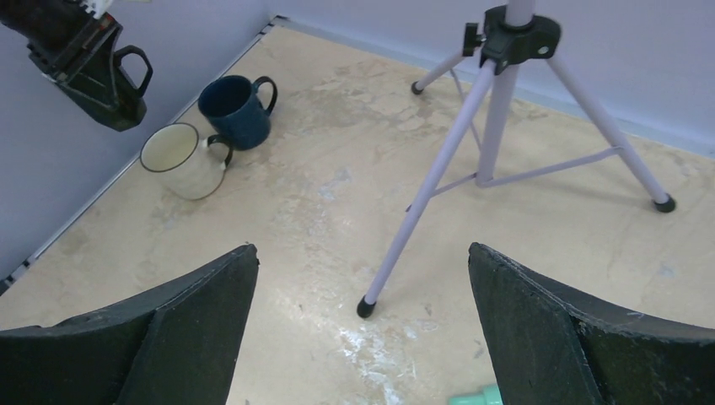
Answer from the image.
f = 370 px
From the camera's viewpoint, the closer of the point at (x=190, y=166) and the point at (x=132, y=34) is the point at (x=190, y=166).
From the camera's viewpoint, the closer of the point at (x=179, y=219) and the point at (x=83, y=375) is the point at (x=83, y=375).
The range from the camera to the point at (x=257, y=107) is 57.3 cm.
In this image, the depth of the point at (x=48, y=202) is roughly 60.4 cm.
